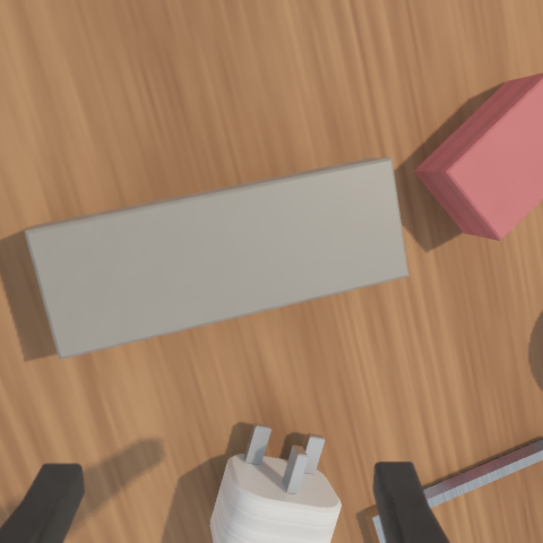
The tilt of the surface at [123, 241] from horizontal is 0°.
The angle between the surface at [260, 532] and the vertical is 83°.
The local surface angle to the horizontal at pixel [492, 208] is 0°.
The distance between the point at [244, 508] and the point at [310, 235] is 9.6 centimetres.
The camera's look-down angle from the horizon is 75°.
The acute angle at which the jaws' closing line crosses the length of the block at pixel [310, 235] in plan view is 11°.
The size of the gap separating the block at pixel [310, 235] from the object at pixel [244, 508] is 4.6 centimetres.
